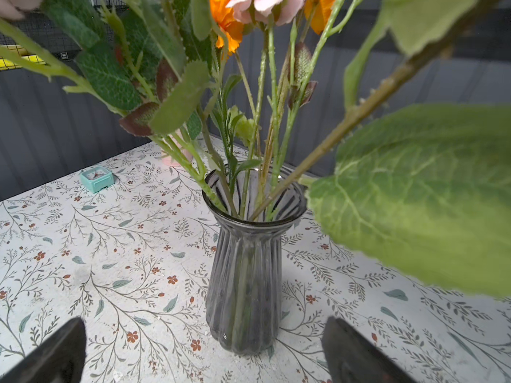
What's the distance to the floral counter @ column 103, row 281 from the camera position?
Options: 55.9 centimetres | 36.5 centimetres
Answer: 36.5 centimetres
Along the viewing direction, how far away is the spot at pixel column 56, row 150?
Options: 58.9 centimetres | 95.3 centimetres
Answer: 58.9 centimetres
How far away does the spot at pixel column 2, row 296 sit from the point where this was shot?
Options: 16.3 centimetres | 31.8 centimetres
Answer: 31.8 centimetres
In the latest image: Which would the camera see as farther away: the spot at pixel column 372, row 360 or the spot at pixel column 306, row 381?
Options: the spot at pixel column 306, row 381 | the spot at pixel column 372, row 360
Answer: the spot at pixel column 306, row 381
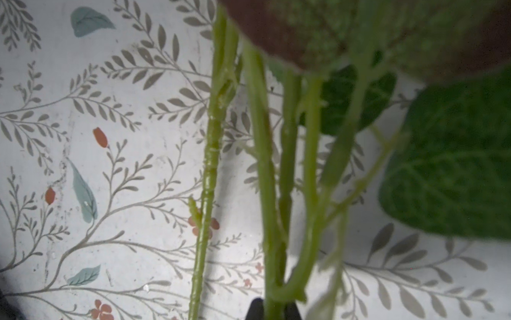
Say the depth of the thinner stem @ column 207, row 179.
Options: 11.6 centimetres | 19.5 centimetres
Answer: 11.6 centimetres
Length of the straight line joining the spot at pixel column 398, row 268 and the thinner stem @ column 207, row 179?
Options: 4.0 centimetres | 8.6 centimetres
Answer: 8.6 centimetres
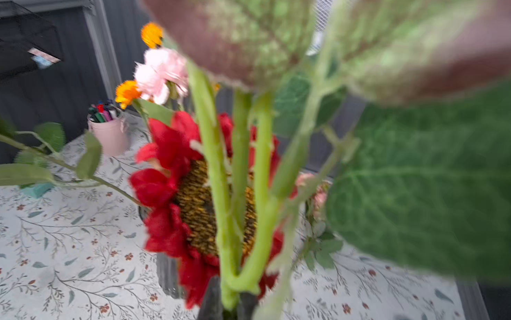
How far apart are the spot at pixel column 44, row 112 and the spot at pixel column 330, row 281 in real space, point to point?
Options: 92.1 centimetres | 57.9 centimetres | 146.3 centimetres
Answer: 92.1 centimetres
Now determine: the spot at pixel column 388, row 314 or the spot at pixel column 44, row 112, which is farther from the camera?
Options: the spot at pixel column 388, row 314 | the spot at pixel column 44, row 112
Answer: the spot at pixel column 44, row 112
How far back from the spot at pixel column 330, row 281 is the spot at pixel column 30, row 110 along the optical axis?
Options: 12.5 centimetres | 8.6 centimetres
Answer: 12.5 centimetres
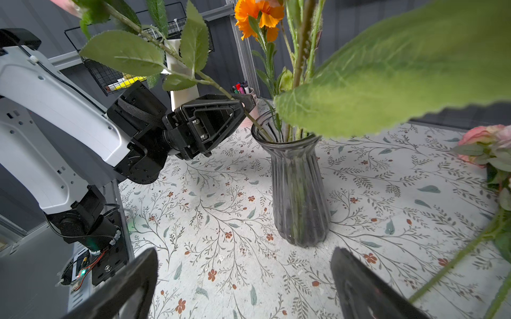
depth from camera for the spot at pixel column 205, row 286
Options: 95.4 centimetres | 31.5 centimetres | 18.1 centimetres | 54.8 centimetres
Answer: 31.5 centimetres
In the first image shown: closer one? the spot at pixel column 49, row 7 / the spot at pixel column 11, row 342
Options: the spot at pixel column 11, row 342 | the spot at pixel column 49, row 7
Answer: the spot at pixel column 49, row 7
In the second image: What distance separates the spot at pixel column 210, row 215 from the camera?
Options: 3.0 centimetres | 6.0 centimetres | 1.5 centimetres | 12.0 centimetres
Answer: 12.0 centimetres
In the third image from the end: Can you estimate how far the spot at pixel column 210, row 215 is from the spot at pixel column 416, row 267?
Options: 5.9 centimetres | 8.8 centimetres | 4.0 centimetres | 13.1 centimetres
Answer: 8.8 centimetres
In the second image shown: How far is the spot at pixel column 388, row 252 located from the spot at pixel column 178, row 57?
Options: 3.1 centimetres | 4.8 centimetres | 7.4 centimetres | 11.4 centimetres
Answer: 11.4 centimetres
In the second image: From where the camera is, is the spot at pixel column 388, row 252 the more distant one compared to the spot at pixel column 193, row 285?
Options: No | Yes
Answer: No
